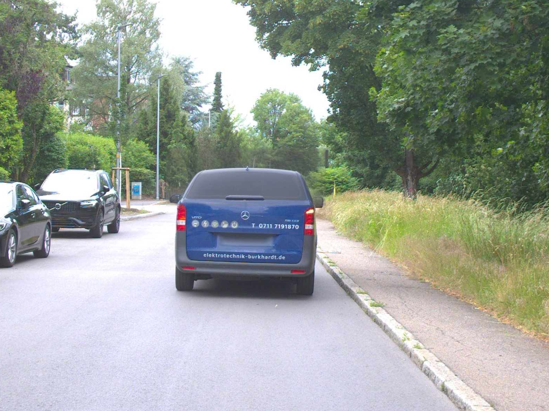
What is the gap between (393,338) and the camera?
1194 cm

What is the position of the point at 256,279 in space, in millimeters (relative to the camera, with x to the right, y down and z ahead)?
(-220, 911, 14783)

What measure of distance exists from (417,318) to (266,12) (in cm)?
4569

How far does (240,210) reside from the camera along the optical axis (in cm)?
1477

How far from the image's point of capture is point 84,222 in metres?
29.7

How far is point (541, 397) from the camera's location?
840cm

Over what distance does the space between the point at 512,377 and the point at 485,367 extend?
2.00 ft

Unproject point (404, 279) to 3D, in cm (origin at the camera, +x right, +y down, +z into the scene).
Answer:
(203, 114, 1871)

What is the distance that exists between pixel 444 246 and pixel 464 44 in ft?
15.2

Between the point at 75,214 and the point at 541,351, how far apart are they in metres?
20.0

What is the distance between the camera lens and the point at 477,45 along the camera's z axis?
14.6 metres

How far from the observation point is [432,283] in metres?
18.0

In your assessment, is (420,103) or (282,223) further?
(420,103)

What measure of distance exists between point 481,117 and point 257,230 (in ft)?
14.1

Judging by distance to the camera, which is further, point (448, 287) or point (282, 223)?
point (448, 287)

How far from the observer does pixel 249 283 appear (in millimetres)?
14892

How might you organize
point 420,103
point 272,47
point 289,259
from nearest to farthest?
point 289,259 < point 420,103 < point 272,47

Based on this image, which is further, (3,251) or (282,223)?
(3,251)

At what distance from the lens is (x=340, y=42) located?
51390 mm

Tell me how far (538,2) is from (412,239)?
798cm

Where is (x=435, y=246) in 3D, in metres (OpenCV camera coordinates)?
(2.53, 0.65, 18.76)

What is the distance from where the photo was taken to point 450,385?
865cm

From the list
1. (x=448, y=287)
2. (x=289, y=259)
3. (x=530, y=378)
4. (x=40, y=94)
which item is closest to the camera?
(x=530, y=378)
